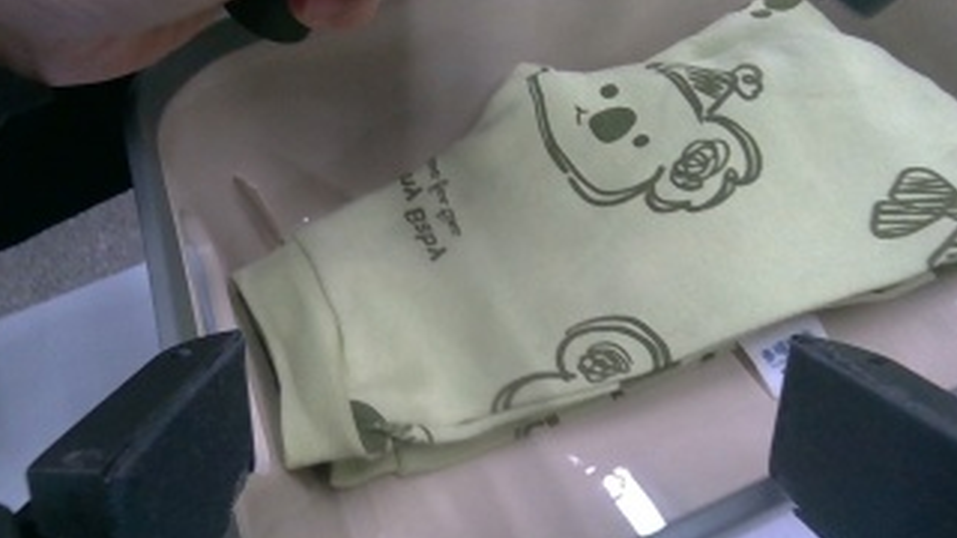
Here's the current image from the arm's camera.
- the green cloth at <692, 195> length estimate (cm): 22.6
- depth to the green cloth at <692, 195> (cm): 20.1
